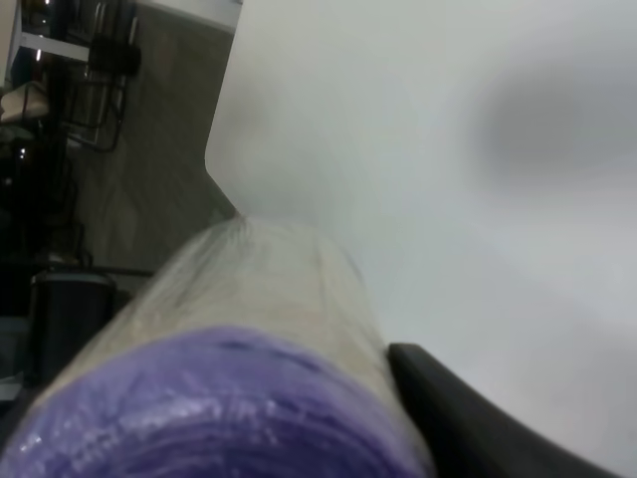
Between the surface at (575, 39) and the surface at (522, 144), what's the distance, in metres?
~0.052 m
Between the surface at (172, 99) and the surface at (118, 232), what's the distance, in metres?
~0.791 m
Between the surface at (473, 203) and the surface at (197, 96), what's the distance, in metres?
~1.946 m
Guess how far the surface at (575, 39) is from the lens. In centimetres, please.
~28.2 cm
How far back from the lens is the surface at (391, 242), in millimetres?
~384 mm
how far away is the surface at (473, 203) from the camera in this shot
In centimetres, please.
~32.9 cm
